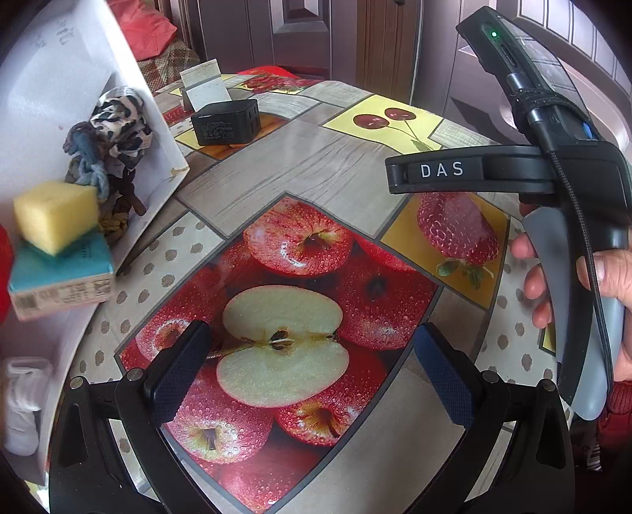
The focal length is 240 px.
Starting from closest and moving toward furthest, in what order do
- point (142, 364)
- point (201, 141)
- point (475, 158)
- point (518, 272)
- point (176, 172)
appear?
point (475, 158) → point (142, 364) → point (518, 272) → point (176, 172) → point (201, 141)

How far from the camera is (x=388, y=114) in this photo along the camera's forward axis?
236 millimetres

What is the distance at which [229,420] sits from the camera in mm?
86

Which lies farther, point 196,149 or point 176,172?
point 196,149

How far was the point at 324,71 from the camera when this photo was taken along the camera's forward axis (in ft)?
1.692

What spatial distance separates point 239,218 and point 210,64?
26.2 cm

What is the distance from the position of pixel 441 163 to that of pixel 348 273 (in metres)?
0.073

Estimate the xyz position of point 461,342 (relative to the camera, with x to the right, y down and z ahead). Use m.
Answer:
(0.077, 0.043, 0.103)

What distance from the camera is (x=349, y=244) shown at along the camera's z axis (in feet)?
0.455

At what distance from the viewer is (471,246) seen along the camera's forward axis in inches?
5.37

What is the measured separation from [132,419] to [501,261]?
0.664 ft

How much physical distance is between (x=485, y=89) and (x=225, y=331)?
0.557m

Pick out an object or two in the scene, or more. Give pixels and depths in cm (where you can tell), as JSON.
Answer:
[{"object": "fruit-patterned oilcloth table", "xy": [300, 158], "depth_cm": 19.1}, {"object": "white tilted box", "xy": [59, 79]}, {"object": "yellow sponge block", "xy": [55, 215]}, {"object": "teal rectangular pack", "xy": [59, 273]}, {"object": "black charger cube", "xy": [227, 122], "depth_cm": 19.4}, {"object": "brown braided cord", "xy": [115, 221]}]

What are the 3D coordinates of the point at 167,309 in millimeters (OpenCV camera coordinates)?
(-81, 28, 117)

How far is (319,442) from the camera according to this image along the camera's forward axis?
3.22 inches

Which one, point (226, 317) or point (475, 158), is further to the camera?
point (226, 317)

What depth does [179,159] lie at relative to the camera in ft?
0.523

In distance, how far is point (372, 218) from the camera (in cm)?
14.9
